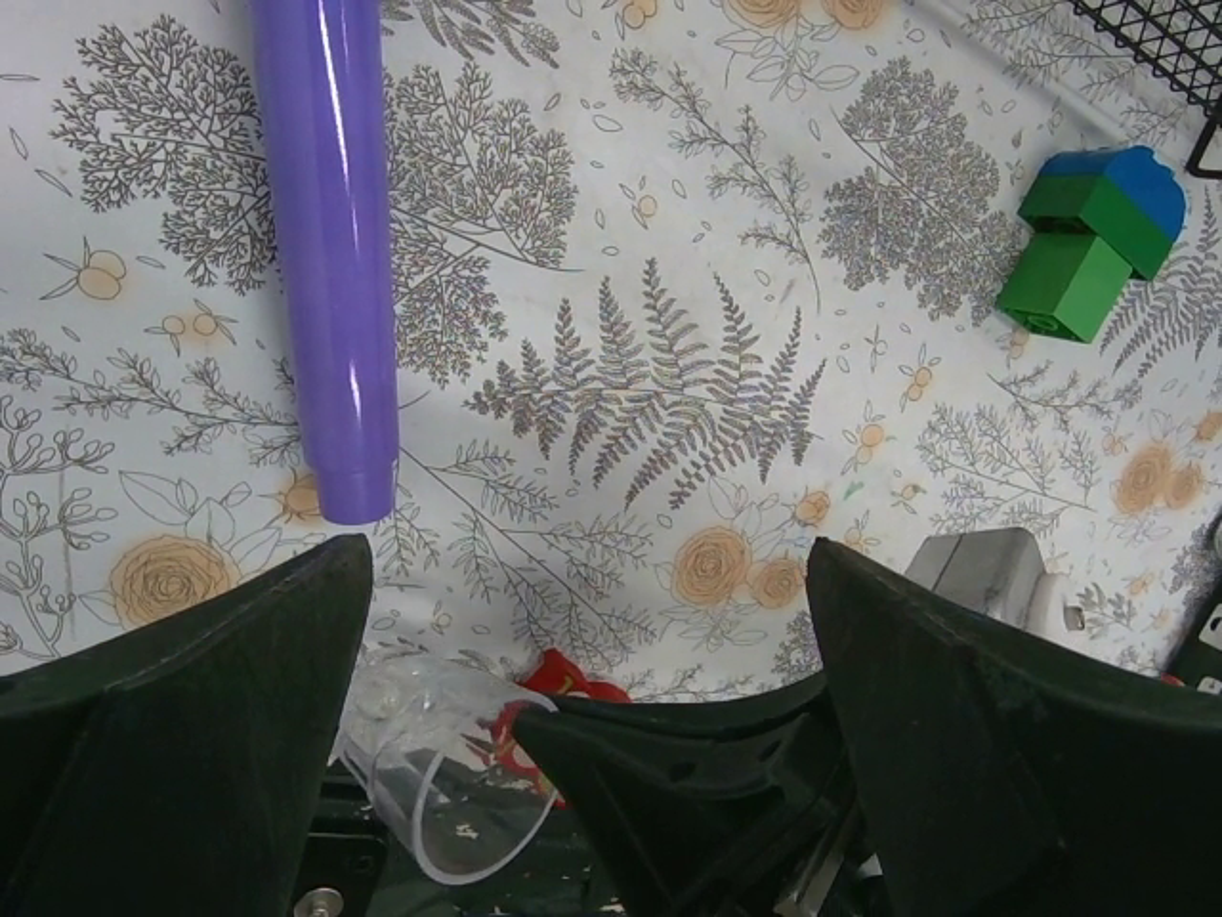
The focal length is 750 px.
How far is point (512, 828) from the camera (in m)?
0.34
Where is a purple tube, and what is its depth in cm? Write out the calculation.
Pixel: (316, 46)
Edge pixels: (282, 263), (389, 258)
Size in pixels = sqrt((389 - 282)**2 + (263 - 258)**2) = 107 px
True size ~ 3.0 cm
Distance from the camera = focal length * true size / size in pixels = 750 * 3.0 / 107 = 21.0 cm
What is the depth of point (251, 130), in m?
0.23
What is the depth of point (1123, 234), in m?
0.32
